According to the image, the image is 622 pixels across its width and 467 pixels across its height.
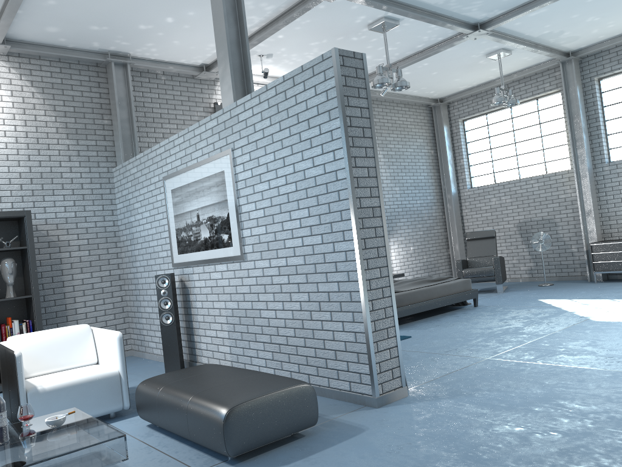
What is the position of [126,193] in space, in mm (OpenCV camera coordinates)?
(-2359, -517, 6894)

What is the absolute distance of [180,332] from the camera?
5.73 meters

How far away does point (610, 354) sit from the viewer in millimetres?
4374

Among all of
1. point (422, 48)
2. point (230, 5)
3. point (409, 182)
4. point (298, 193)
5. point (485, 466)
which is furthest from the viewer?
point (409, 182)

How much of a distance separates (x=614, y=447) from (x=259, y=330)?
2868 mm

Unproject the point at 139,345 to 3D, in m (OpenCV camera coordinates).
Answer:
(-2.21, 1.43, 6.93)

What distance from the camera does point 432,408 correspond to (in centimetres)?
353

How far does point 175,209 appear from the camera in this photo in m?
5.81

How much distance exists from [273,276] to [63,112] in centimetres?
418

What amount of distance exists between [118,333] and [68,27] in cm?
398

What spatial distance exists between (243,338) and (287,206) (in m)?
1.41

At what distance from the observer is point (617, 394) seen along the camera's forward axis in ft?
11.1

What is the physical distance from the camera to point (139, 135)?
7.51 m

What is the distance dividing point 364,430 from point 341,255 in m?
1.19

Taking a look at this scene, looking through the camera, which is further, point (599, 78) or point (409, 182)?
point (409, 182)

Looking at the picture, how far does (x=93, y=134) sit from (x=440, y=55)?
215 inches

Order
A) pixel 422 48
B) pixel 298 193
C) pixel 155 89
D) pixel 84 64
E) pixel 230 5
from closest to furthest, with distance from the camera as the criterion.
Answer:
pixel 298 193 → pixel 230 5 → pixel 84 64 → pixel 155 89 → pixel 422 48

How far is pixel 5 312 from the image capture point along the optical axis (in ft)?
20.0

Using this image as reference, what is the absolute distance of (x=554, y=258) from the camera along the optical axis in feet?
33.2

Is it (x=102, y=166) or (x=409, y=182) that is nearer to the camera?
(x=102, y=166)

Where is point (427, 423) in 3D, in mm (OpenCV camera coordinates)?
(707, 1148, 3259)

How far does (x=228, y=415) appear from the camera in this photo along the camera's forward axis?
9.61 feet

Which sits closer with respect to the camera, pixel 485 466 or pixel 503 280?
pixel 485 466
